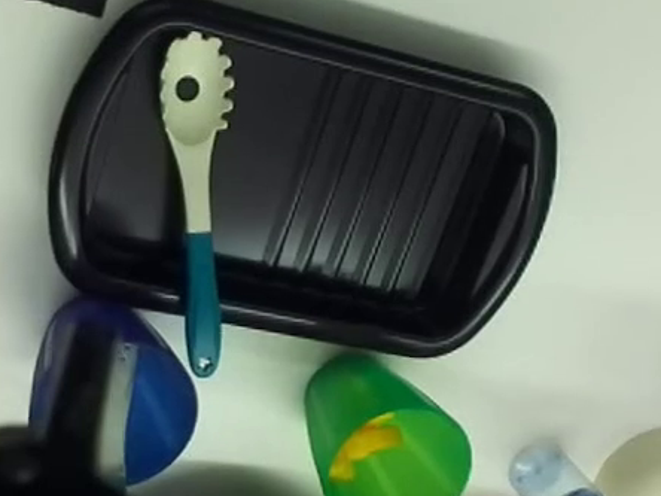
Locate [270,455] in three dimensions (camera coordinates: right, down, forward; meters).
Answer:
(-0.035, 0.117, 0.621)

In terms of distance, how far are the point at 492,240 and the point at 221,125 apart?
15.4 centimetres

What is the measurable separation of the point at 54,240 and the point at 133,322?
5.4 centimetres

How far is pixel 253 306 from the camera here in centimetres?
55.3

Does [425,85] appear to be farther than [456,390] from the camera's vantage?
No

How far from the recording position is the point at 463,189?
1.919ft

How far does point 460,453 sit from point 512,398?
0.104 meters

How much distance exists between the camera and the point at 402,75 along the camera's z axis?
20.93 inches

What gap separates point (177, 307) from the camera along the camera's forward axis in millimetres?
536

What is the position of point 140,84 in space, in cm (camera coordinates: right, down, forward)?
(-9.1, -7.9, 51.4)

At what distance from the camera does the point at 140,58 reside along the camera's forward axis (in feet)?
1.671

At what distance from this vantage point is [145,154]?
0.529 m

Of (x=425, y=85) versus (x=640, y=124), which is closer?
(x=425, y=85)

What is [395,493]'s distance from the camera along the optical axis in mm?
590

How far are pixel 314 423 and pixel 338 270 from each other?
8.2 centimetres

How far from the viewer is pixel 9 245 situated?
52.6 centimetres

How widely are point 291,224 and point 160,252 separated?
70 mm

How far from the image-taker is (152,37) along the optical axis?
0.493 m

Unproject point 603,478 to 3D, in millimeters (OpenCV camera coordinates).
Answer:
(164, 140, 695)

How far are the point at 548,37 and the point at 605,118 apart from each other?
59 mm
